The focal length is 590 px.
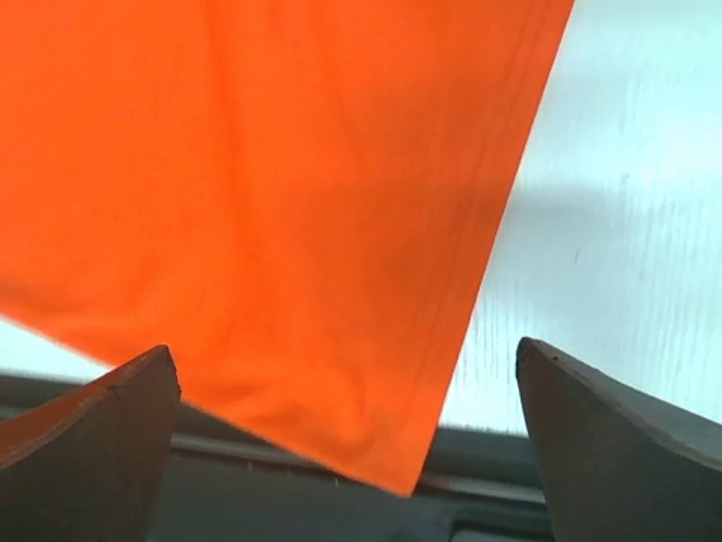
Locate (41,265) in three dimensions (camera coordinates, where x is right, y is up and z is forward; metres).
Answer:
(-0.193, 0.003, 0.349)

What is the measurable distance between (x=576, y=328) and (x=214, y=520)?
9.29 inches

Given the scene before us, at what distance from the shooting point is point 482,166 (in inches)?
10.36

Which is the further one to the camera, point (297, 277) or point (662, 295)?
point (297, 277)

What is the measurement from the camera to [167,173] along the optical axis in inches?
12.25

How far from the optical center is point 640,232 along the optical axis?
250mm

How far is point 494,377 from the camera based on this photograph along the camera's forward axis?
0.280 meters

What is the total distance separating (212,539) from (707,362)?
28.5 cm

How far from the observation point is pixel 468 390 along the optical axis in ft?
0.936

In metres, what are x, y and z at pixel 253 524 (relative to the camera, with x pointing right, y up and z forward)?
(-0.063, -0.148, 0.337)

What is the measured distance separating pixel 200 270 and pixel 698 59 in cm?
24.8

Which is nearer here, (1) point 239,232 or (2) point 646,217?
(2) point 646,217

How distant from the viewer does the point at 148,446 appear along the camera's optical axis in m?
0.125

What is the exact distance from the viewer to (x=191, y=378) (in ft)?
1.081

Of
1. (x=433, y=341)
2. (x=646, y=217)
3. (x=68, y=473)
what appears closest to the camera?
(x=68, y=473)

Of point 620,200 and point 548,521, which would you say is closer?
point 620,200

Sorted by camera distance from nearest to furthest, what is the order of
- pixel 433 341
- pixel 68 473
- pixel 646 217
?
pixel 68 473 → pixel 646 217 → pixel 433 341

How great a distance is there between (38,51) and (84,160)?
0.065 m

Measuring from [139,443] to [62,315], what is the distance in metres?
0.268

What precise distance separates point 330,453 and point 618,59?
231mm

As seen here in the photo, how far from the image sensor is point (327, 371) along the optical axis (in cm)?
30.2

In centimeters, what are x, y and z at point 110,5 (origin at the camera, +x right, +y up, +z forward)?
(-13.0, 13.8, 30.4)

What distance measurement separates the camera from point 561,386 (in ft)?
0.387
